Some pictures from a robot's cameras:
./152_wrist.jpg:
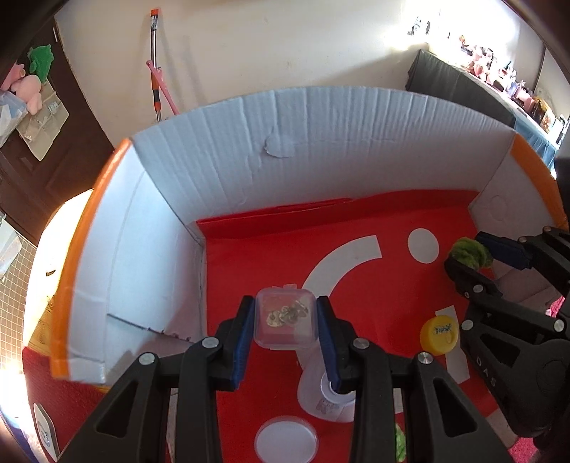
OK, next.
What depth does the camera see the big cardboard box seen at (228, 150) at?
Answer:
10.8 cm.
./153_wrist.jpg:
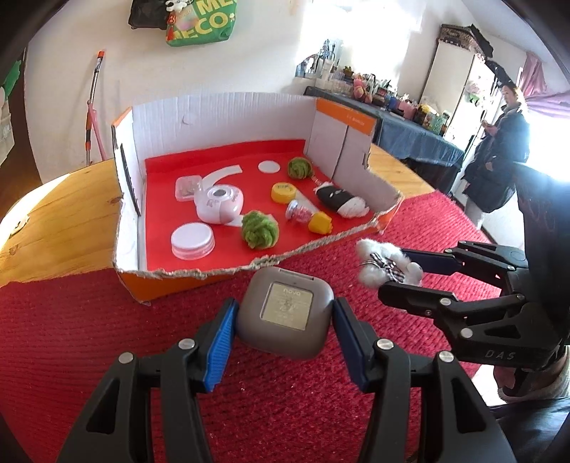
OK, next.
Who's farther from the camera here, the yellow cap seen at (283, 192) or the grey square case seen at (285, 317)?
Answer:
The yellow cap.
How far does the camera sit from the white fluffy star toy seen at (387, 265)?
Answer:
14.3 cm.
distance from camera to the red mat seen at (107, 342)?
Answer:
11.4 cm.
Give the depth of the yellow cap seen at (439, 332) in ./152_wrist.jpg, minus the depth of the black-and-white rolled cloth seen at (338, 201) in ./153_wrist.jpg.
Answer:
-12.0 cm.
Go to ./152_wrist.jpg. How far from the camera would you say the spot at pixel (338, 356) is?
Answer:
7.0 cm.
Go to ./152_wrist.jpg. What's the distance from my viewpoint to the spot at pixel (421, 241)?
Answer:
15.9 cm.
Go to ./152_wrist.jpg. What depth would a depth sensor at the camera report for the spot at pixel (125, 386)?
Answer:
4.5 cm.
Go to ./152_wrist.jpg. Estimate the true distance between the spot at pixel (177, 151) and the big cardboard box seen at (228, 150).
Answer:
2.8 cm.
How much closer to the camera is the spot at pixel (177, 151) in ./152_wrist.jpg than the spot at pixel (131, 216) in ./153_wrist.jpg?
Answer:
7.6 cm.
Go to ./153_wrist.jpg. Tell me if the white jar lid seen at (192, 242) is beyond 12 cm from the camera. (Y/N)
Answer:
Y.
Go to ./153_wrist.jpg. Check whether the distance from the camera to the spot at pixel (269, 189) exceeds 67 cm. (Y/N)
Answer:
N.
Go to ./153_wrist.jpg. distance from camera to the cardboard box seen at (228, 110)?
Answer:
25.3 cm.
